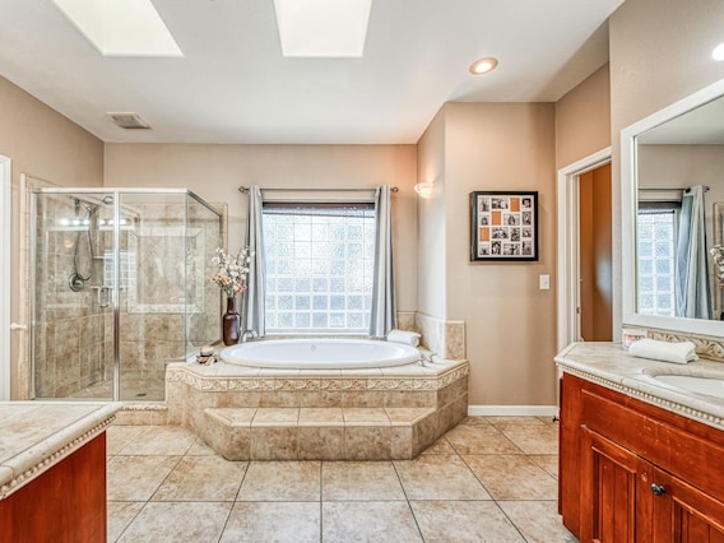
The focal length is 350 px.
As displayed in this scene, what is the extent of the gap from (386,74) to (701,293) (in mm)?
2140

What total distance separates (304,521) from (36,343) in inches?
104

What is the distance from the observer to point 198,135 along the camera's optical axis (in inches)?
137

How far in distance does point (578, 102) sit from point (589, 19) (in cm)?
79

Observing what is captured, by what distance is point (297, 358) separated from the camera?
3.55m

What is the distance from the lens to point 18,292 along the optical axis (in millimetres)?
2602

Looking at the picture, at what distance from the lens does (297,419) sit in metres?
2.32

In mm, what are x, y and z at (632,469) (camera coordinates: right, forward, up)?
(924, 1241, -677)

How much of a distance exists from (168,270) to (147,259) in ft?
0.88

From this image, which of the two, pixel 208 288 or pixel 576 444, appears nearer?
pixel 576 444

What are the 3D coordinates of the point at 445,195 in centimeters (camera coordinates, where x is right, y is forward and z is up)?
(68, 293, 62)

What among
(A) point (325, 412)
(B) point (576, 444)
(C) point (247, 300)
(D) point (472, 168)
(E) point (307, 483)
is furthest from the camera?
(C) point (247, 300)

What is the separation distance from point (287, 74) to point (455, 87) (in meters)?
1.24

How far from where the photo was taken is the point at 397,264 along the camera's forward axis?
12.4 ft

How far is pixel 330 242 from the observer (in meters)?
3.79

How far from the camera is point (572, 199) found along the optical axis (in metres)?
2.86

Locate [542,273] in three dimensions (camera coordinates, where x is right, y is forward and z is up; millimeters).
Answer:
(1473, 2949, -16)

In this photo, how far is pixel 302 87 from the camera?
260 cm

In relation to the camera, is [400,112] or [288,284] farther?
[288,284]

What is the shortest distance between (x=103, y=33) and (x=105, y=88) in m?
0.55

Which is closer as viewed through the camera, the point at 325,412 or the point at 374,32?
the point at 374,32

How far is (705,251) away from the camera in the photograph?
59.0 inches

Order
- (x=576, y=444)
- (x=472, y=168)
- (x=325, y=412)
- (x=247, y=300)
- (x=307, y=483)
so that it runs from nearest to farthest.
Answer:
(x=576, y=444) < (x=307, y=483) < (x=325, y=412) < (x=472, y=168) < (x=247, y=300)
